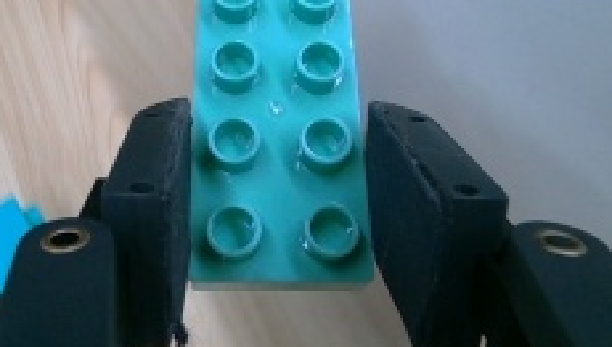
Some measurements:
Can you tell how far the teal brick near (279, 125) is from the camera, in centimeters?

12.1

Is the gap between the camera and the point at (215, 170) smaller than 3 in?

No

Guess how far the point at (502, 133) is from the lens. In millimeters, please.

154

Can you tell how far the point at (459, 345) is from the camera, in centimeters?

8.6

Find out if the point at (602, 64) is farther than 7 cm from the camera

Yes

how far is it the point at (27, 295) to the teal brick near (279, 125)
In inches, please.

2.7

